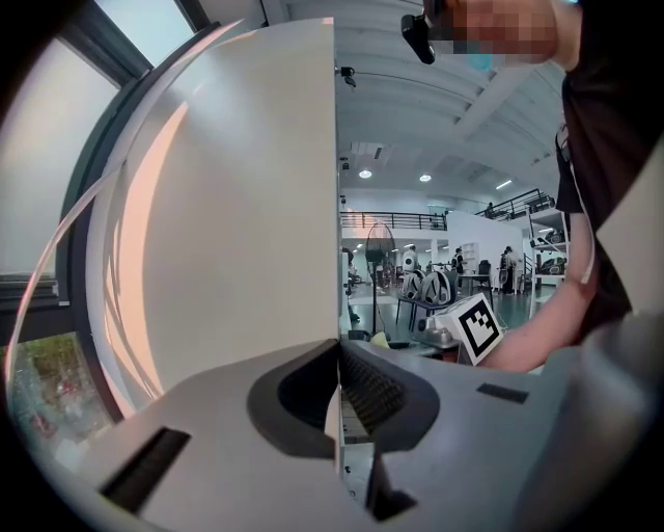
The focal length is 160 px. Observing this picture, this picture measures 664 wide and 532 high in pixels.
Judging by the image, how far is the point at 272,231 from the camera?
11.8 centimetres

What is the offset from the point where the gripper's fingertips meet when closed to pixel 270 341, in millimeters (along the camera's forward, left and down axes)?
(6, 61, 11)

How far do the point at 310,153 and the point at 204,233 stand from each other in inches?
4.71

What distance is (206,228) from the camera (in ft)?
0.389

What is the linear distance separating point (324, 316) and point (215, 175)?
0.166 m

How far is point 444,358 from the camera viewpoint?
5.49 inches

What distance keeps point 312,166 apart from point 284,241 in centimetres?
6.8

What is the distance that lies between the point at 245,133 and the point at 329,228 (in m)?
0.137

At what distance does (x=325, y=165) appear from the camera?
0.120m

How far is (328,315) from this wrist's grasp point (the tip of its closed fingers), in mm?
20

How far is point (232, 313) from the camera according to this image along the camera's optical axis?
117mm

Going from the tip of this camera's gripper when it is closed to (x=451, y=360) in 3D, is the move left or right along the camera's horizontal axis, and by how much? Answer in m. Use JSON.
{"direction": "right", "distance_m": 0.120}

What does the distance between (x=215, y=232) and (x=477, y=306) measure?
288 millimetres

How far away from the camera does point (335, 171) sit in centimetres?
11.7

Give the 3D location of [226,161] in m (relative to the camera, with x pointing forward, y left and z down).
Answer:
(0.119, 0.106, -0.100)

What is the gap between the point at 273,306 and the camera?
11.7 cm

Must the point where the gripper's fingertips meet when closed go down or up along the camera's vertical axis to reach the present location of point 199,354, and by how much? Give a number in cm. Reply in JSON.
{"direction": "down", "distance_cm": 3.8}

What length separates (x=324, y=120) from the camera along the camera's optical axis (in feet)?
0.389

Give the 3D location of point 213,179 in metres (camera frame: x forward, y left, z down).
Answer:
(0.119, 0.118, -0.082)

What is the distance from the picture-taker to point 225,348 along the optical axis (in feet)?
0.381

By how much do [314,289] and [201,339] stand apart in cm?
12.5

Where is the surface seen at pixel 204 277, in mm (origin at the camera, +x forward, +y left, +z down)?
(118, 117, 13)
